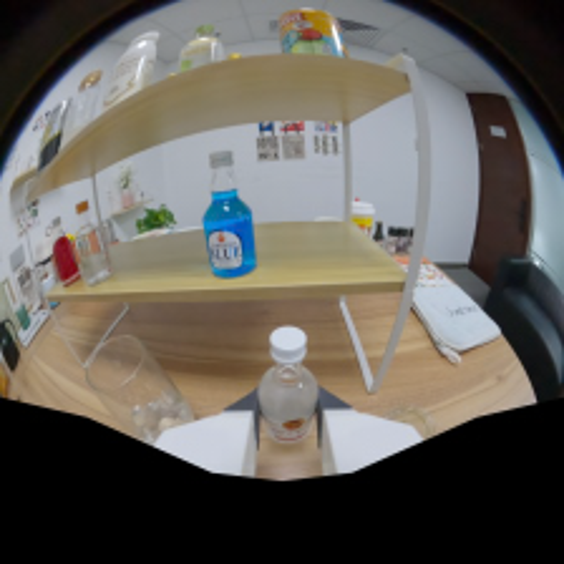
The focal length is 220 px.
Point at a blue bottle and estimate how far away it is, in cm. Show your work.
Location: (227, 222)
Edges: (205, 216), (251, 212)
Apparent span = √((251 - 205)² + (216 - 212)²) = 46 px
Real span ≈ 3.4 cm
Depth = focal length · real span / apparent span = 220 · 3.4 / 46 = 16.3 cm
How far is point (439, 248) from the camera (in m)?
2.004
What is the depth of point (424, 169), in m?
0.109
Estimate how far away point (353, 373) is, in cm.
26.4
